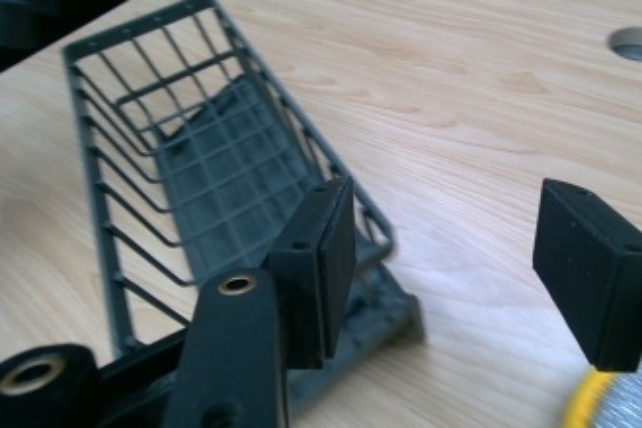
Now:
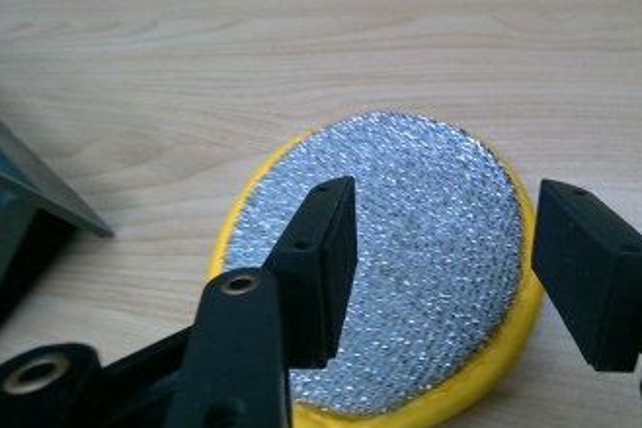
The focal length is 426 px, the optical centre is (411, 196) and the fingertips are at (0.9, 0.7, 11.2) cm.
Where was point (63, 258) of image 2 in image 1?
[389, 349]
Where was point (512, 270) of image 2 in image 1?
out of view
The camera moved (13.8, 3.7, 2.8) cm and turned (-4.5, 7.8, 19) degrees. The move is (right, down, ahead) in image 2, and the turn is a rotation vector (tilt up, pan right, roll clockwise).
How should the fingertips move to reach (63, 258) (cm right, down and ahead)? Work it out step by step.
Same point in image 1: (389, 349)
Lens distortion: small
Without the rotation = (389, 349) rotated by (4.5, -7.8, -19) degrees = (378, 322)
Parallax in x = 378 − 63 = 315 px
Pixels from centre = 378 − 411 = -33 px
Depth = (focal length × move right − pixels from centre × move ahead) ÷ parallax = (426 × 13.8 − (-33) × 2.8) ÷ 315 = (5878.8 − (-92.4)) ÷ 315 = 5971.2 ÷ 315 = 19.0 cm
Right of the camera ≈ -15.7 cm
Down from the camera ≈ 2.8 cm
Offset = (right, down, depth) − fingertips = (-15.7, 2.8, 19.0) − (0.9, 0.7, 11.2) = (-16.6, 2.1, 7.8) cm
If I closed now, would that point be between the fingertips? no
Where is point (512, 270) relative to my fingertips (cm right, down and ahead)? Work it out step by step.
Same point in image 1: out of view, so can't triangulate
Depth ≈ 13.0 cm
Right of the camera = (x − centre x) × depth ÷ focal length = (512 − 411) × 13.0 ÷ 426 = 3.1 cm
Down from the camera = (y − centre y) × depth ÷ focal length = (270 − 196) × 13.0 ÷ 426 = 2.3 cm
Offset = (right, down, depth) − fingertips = (3.1, 2.3, 13.0) − (0.9, 0.7, 11.2) = (2.2, 1.6, 1.8) cm
If I closed now, would that point be between the fingertips? no
